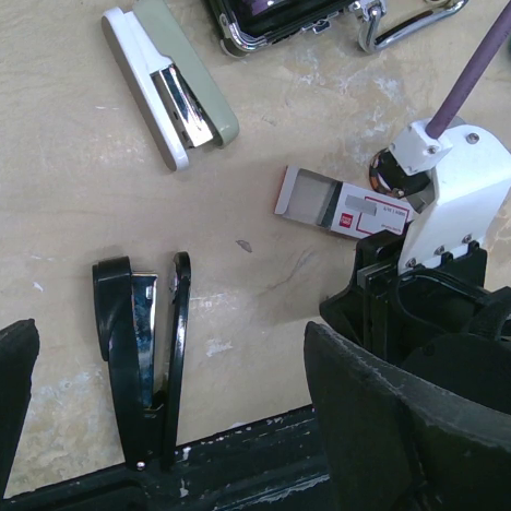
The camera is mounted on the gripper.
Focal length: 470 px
Q: I need the approach-axis distance from the fingertips to the red-and-white staple box at 354,205.
A. 18 cm
B. 59 cm
C. 32 cm
D. 107 cm
A: A
Q: Which direction and how far sideways to align the fingertips with the red-and-white staple box at 354,205?
A. 13 cm to the left
B. 13 cm to the right
A: B
